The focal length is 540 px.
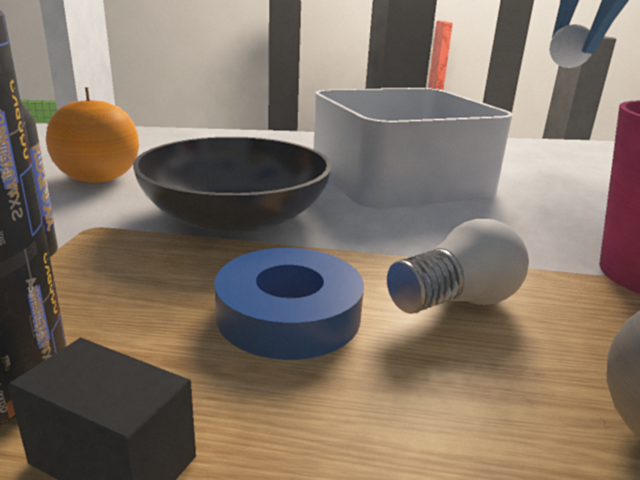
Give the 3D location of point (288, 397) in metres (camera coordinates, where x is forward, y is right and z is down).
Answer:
(0.207, -0.012, 0.061)

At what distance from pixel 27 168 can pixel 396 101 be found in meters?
0.378

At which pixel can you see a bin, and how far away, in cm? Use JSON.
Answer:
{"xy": [410, 147], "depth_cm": 38.1}

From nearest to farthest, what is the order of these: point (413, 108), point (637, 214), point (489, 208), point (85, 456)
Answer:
point (85, 456) < point (637, 214) < point (489, 208) < point (413, 108)

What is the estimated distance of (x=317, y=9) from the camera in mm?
3076

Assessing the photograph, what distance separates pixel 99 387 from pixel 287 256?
0.423 feet

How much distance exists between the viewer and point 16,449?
7.02 inches

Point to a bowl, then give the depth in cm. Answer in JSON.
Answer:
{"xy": [232, 175], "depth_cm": 40.4}

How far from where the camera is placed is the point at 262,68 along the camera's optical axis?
3.275m

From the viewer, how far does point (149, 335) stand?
0.239 meters

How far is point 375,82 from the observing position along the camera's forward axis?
227.9 centimetres

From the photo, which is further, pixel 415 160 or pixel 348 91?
pixel 348 91

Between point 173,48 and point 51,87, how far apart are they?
3.106 ft

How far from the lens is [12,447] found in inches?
7.05

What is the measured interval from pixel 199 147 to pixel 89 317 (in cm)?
18.2

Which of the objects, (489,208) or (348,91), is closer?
(489,208)

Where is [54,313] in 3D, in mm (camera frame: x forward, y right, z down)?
(198, -98, 27)

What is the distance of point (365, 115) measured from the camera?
492mm

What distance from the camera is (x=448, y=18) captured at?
116.74 inches
